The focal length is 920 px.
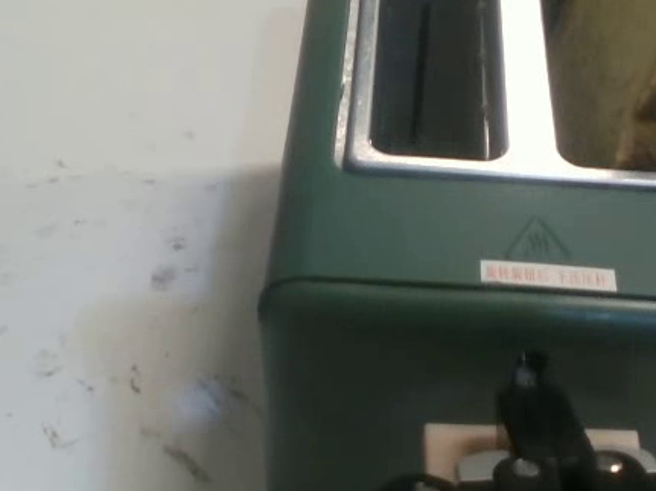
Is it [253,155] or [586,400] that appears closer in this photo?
[586,400]

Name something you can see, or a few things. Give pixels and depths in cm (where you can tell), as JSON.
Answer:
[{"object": "lever", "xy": [455, 447]}, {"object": "toaster", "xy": [536, 316], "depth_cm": 20.1}, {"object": "bread", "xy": [641, 44], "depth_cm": 24.1}]

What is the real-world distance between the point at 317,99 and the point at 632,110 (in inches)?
3.22

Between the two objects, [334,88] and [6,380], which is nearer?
[334,88]

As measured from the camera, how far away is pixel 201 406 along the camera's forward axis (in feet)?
1.20

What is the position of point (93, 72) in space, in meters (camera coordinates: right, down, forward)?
(-0.125, -0.092, 0.505)

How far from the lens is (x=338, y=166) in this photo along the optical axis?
22.7cm

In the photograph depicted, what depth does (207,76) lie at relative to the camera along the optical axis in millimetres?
505

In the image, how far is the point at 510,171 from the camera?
22.6 centimetres

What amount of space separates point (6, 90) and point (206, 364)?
0.684ft

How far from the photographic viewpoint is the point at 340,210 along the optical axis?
0.22m

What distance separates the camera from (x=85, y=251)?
1.376 feet

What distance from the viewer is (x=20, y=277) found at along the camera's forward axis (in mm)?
409

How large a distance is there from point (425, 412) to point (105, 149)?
0.29 m

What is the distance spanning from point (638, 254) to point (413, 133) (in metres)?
0.17

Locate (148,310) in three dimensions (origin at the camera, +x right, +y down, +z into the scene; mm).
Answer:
(-77, 28, 397)

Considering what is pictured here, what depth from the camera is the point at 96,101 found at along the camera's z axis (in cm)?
48.9

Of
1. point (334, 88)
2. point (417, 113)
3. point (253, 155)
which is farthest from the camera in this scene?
point (253, 155)
